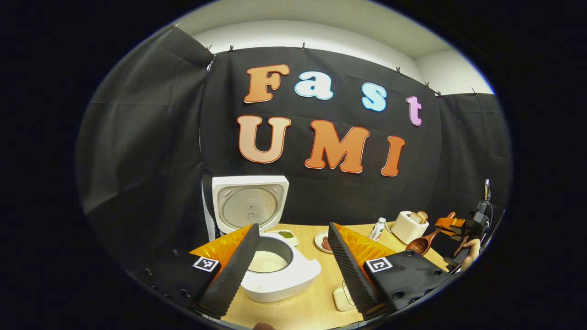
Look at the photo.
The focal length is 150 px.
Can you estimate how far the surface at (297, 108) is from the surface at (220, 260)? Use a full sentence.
The actual distance between the surface at (220, 260) and the surface at (297, 108) is close to 861 mm.
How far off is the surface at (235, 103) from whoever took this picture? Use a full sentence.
The photo places the surface at (235, 103) at a depth of 808 mm.
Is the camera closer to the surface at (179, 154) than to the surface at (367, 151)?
yes
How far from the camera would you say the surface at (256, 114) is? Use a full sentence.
Looking through the camera, the surface at (256, 114) is about 816 mm away.
